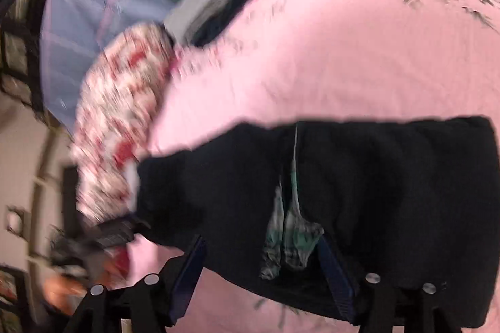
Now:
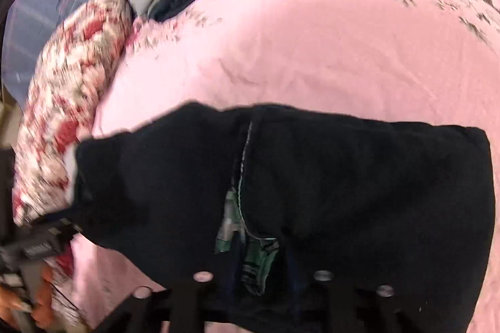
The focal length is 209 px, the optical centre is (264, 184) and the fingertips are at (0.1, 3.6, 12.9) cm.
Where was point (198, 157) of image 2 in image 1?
[249, 167]
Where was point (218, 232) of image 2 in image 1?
[268, 226]
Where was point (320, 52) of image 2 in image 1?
[345, 67]
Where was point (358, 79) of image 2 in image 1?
[378, 86]
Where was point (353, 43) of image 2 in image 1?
[371, 54]
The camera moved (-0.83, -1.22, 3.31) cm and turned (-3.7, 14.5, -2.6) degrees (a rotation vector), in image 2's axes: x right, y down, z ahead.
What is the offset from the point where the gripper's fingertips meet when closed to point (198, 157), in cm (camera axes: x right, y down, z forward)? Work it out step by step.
Match in image 1: (249, 167)
Lens distortion: too large to triangulate
Depth by eye ~ 15.0 cm
Right of the camera ~ -4.9 cm
Down from the camera ~ -2.1 cm
Offset = (right, down, depth) - fingertips = (-4.9, -2.1, 15.0) - (0.1, 3.6, 12.9) = (-5.0, -5.7, 2.1) cm
If I closed now, would that point be between the fingertips? no
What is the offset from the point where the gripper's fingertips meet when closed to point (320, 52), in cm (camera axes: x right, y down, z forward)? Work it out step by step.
Match in image 1: (345, 67)
Lens distortion: too large to triangulate
Depth by eye ~ 16.2 cm
Right of the camera ~ 5.3 cm
Down from the camera ~ -12.5 cm
Offset = (right, down, depth) - fingertips = (5.3, -12.5, 16.2) - (0.1, 3.6, 12.9) = (5.2, -16.1, 3.3) cm
If I closed now, would that point be between the fingertips? no
